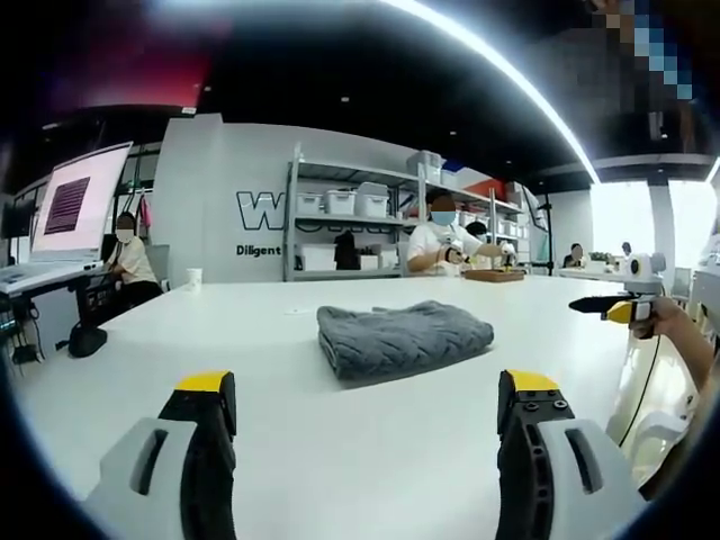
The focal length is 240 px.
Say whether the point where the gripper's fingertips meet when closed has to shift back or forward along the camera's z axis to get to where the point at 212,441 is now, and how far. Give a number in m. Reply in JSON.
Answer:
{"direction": "back", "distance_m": 0.076}

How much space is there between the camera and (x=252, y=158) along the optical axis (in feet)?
8.044

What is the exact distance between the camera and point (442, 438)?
0.490ft

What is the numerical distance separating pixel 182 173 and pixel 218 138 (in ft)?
1.967

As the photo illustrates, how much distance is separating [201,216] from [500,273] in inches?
110.53

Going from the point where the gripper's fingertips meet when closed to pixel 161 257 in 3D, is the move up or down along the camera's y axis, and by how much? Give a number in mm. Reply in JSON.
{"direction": "up", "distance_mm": 172}

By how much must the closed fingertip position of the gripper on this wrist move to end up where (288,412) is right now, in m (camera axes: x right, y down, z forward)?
(-0.066, 0.080, 0.058)

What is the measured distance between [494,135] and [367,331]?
3847mm

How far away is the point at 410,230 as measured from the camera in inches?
127.13

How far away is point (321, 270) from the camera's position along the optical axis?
7.853ft

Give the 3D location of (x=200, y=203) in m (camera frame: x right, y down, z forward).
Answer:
(-1.815, -0.738, 2.127)

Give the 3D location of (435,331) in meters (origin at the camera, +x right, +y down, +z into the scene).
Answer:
(0.099, 0.085, 0.312)

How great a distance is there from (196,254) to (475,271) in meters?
2.636

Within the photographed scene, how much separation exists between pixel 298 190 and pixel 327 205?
1.976 ft

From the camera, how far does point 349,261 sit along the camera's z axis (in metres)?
2.708

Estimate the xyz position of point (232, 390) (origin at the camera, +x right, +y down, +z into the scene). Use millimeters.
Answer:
(-62, 57, 90)

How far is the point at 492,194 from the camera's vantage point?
3252 millimetres

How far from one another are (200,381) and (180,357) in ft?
0.840

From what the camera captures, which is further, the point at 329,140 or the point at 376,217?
the point at 329,140

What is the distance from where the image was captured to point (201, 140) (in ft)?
6.571

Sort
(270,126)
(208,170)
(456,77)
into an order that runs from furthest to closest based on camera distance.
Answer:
(270,126) > (208,170) > (456,77)

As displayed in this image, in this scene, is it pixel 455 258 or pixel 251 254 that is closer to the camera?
pixel 455 258

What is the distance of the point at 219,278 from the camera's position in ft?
7.799

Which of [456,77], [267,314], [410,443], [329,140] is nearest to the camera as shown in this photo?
[410,443]

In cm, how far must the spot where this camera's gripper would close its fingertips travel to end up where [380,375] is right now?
15.4

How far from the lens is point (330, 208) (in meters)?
2.320

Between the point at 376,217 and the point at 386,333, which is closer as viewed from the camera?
the point at 386,333
